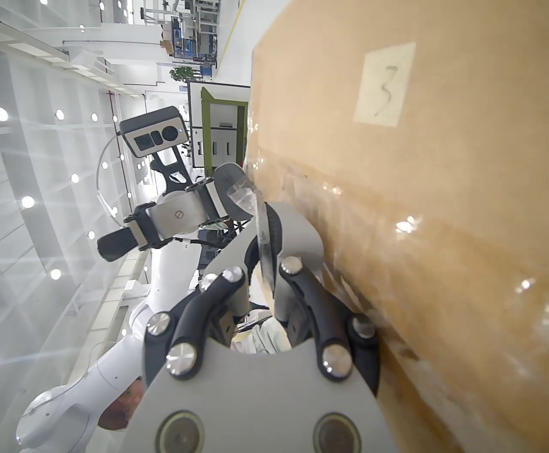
Estimate the true distance between point (x=65, y=88) and point (x=41, y=184). Report lengths in metres. Answer in JSON.

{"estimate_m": 2.46}

Need depth of point (x=155, y=17) from the camera. Report lengths in metres. Answer in JSON.

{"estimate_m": 4.41}

Depth estimate for point (x=65, y=88), please. Report lengths in metres. Answer in JSON.

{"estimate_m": 4.39}

Say which is nearer to the lens: point (x=61, y=376) or point (x=174, y=228). Answer in JSON.

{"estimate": "point (x=174, y=228)"}

What distance is point (x=41, y=184) from the camera at? Report lengths in metres. Answer in JSON.

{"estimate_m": 3.85}

Between point (x=223, y=114) and point (x=82, y=359), which is nearer the lens? Answer in JSON.

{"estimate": "point (x=223, y=114)"}

